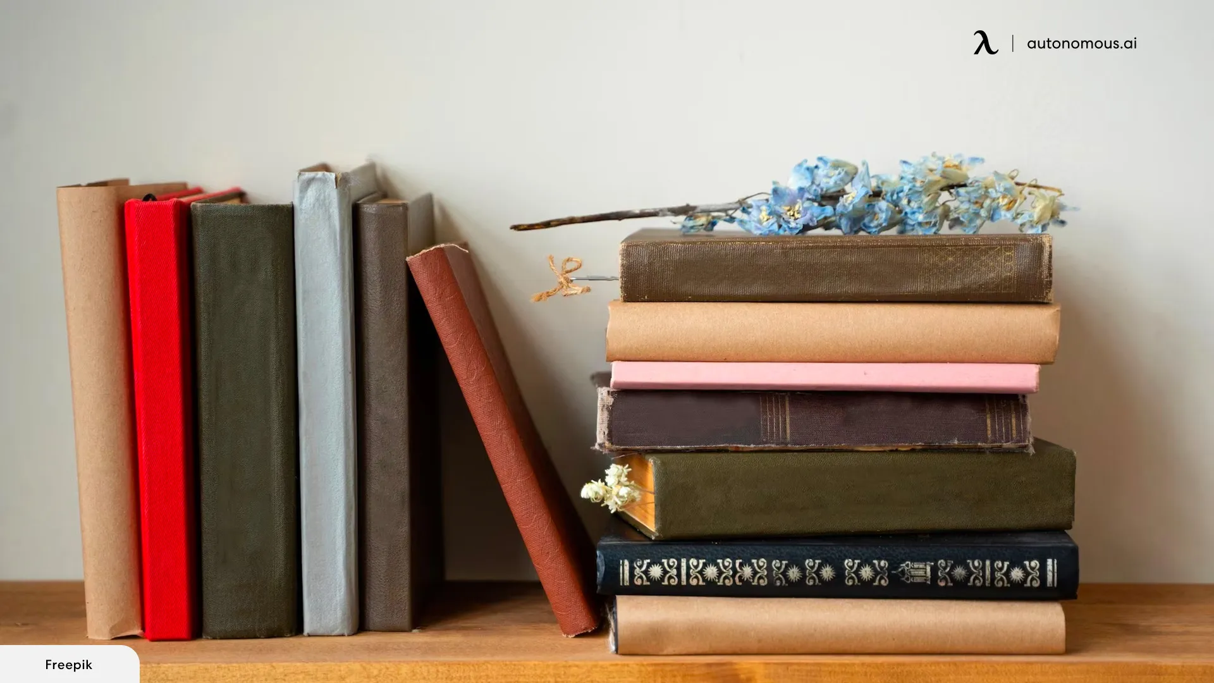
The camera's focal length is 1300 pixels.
Query: Which would need a longer box to fit in, the navy blue book at pixel (845, 568) or the dried flower sprig at pixel (870, 202)?
Result: The dried flower sprig
Query: Tell me the distance from the viewpoint to the dark green book at pixel (849, 494). Report lengths in millimetres. Spell it out.
Result: Five hundred fifty-one millimetres
Query: From the dried flower sprig at pixel (870, 202), how far is the dark green book at pixel (849, 494)? Report lengths in millimetres. Spell it out.
Result: One hundred thirty-six millimetres
Query: how long is the thing, the gray book at pixel (328, 394)
Report lengths in millimetres. Spell it out.
Result: Two hundred one millimetres
Query: How much distance separates the camera from the kraft paper wrapped book at pixel (105, 398)? Report lengths in millimetres. Spell it out.
Result: Five hundred sixty-three millimetres
Query: What's the distance from my viewpoint to the navy blue book at pixel (845, 568)? Report lengths in millimetres. Spell it out.
Result: Five hundred forty-seven millimetres
Query: Please estimate the real-world length of the kraft paper wrapped book at pixel (105, 398), taking its longest visible dimension. Report lengths in millimetres. Spell it out.
Result: One hundred ninety-six millimetres
